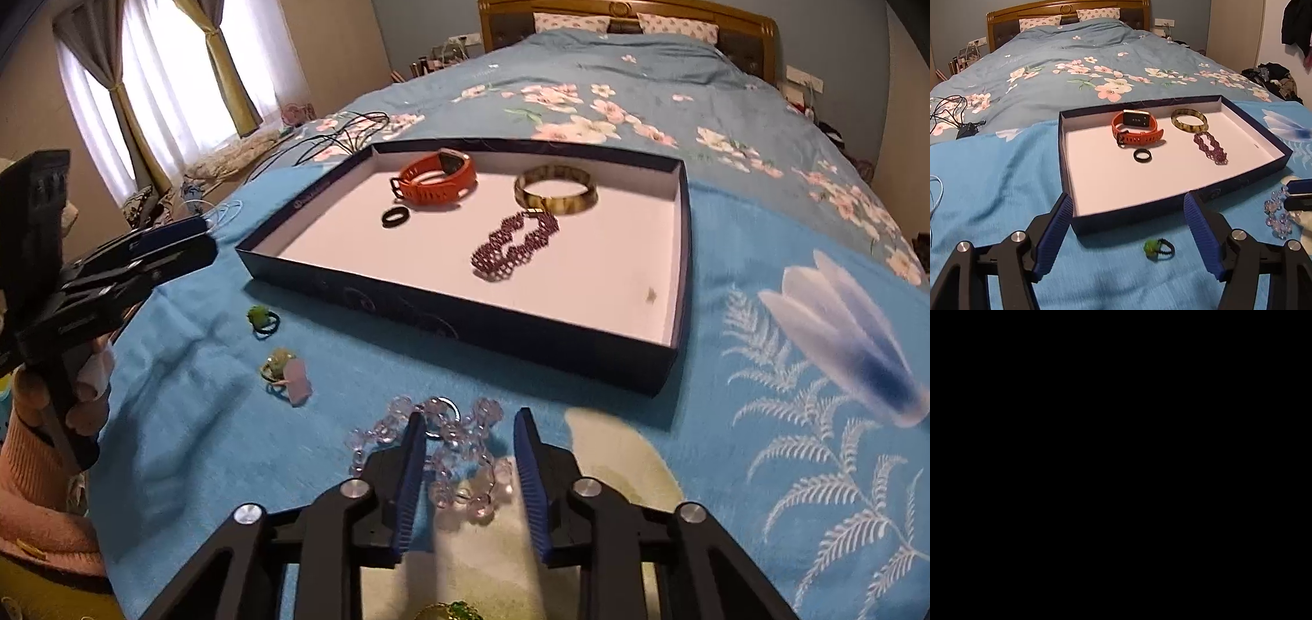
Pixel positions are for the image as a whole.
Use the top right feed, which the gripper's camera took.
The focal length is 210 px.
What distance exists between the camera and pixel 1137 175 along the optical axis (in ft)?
0.765

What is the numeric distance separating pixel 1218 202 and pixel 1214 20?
2654 millimetres

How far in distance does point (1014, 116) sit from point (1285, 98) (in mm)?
1704

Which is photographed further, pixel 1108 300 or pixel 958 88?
pixel 958 88

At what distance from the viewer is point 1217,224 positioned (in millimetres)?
82

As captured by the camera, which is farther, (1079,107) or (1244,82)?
(1244,82)

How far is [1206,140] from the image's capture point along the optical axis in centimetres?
28.4

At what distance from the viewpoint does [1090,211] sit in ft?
0.640

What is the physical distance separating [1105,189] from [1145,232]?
0.066m

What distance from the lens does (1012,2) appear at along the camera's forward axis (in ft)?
4.928

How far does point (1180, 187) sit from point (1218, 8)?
8.593 feet

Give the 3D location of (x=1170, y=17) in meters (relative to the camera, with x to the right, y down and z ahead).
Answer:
(0.579, -1.621, 1.977)

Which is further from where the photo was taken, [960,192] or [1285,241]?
[960,192]

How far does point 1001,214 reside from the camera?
181 mm

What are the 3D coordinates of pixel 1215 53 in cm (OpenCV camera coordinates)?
(117.9, -125.9, 215.8)

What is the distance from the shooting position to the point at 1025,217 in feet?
0.602

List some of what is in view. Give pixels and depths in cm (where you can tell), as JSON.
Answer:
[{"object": "orange watch", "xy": [1138, 128]}, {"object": "tortoiseshell bangle", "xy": [1189, 121]}, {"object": "dark blue tray", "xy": [1143, 214], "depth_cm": 17.6}, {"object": "black ring", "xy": [1143, 157]}, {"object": "green-topped ring", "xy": [1157, 248]}]

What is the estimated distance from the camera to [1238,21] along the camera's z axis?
5.190 feet
